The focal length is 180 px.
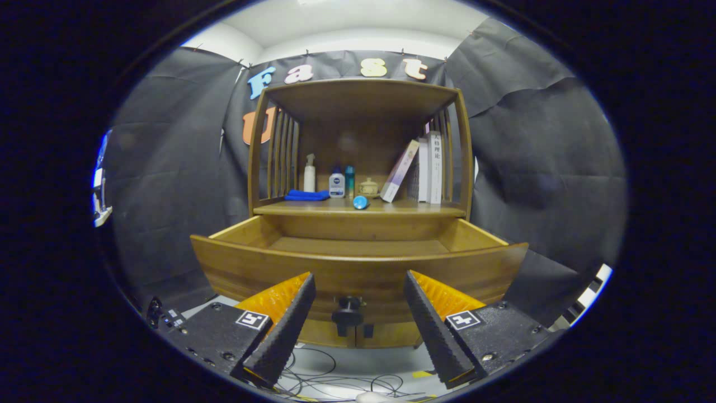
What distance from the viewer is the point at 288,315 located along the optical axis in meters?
0.076

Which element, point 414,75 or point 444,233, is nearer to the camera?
point 444,233

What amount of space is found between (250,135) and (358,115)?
792mm

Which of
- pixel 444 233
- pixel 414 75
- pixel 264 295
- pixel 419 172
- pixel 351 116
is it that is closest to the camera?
pixel 264 295

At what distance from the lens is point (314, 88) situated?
0.376m

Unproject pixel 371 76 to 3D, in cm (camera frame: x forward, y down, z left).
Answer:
(98.1, -106.1, -6.2)

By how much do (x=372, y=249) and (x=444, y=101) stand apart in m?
0.550

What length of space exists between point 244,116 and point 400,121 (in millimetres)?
1065

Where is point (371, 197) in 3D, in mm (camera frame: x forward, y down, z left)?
(659, -30, -29)

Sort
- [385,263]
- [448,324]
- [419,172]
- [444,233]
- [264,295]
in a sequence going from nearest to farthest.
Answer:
[448,324]
[264,295]
[385,263]
[444,233]
[419,172]

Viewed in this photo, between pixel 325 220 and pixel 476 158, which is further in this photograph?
pixel 476 158

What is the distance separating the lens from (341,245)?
0.473 meters

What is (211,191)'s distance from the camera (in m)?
0.874

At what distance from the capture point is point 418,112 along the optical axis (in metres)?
0.556

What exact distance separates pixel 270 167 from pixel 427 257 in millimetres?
500

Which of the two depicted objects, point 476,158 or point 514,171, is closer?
point 514,171

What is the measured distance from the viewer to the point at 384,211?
0.408m

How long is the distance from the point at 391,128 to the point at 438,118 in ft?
0.768

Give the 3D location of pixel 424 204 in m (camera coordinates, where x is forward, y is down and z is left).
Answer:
(0.528, -0.001, -0.188)

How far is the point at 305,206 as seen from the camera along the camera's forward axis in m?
0.466

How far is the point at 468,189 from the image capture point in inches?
15.12

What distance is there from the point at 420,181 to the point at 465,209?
0.207m

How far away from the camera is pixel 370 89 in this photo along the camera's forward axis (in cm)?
40.2
